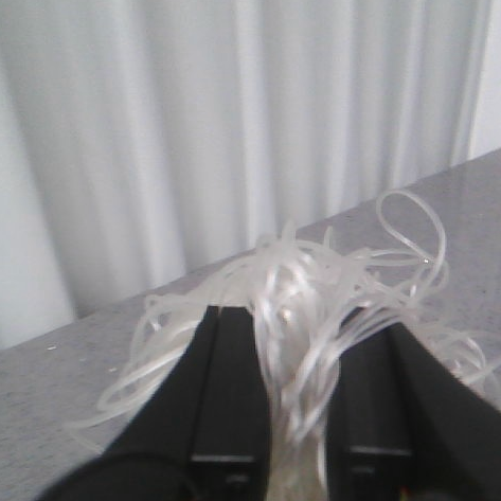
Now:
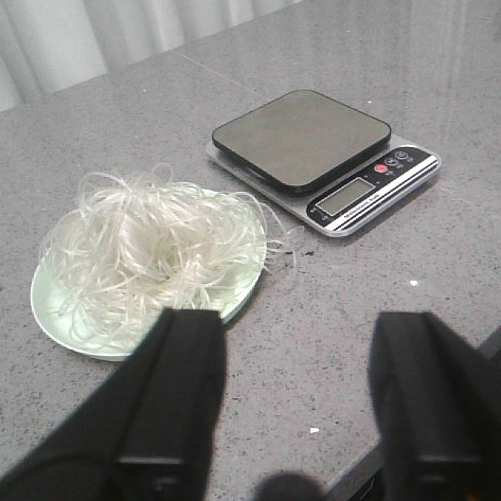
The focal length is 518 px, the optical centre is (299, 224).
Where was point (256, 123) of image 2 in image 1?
out of view
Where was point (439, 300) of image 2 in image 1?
out of view
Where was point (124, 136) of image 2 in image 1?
hidden
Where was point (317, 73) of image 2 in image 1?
hidden
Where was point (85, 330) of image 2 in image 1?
out of view
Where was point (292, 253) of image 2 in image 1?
out of view
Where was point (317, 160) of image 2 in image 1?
out of view
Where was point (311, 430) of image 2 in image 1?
out of view
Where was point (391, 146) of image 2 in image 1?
out of view
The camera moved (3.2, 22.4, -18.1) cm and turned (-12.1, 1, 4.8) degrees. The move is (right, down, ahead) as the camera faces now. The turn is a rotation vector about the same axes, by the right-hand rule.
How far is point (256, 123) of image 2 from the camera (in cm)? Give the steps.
Match in image 1: out of view, so can't triangulate
Depth by eye ≈ 53.0 cm
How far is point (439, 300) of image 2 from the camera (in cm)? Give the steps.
Match in image 1: out of view, so can't triangulate
Depth by eye ≈ 38.2 cm
